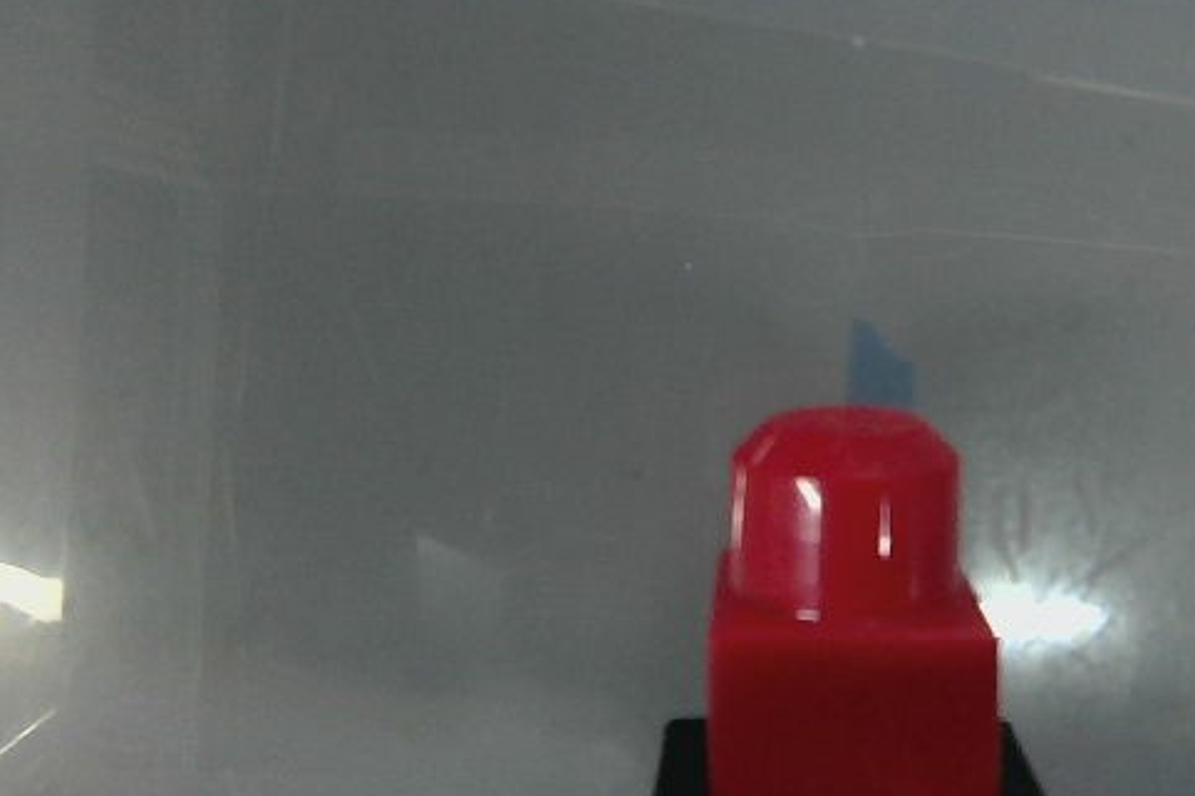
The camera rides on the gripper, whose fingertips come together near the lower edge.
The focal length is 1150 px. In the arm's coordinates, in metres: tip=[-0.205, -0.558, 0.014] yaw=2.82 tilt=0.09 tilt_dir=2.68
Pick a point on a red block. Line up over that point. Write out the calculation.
Red block: pixel (851, 688)
Where the gripper would land: (848, 778)
Error right in the picture ≈ -0.004 m
Error up in the picture ≈ 0.026 m
Picture right, in the arm's axes = (cos(yaw), sin(yaw)) = (cos(2.82), sin(2.82)) = (-0.949, 0.316)
Picture up, in the arm's axes = (-sin(yaw), cos(yaw)) = (-0.316, -0.949)
Move = error right · picture right + error up · picture up = -0.004 · (-0.949, 0.316) + 0.026 · (-0.316, -0.949) = (-0.004, -0.026) m
New position = tip + move = (-0.205, -0.558) + (-0.004, -0.026) = (-0.209, -0.584) m
Length of the move = √((-0.004)² + (-0.026)²) = 0.026 m
Lined up to begin with (within 0.02 m)? 0.026 ≥ 0.02, so no
